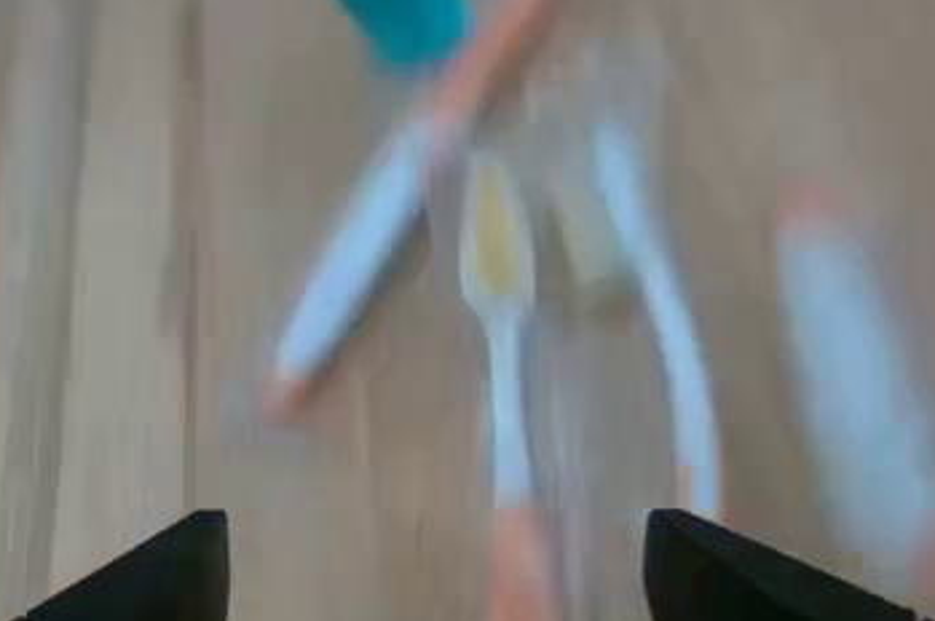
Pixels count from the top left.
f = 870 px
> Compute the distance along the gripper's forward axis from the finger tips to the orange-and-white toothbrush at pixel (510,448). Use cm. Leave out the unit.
4.2
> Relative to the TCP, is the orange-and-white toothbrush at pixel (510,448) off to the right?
yes
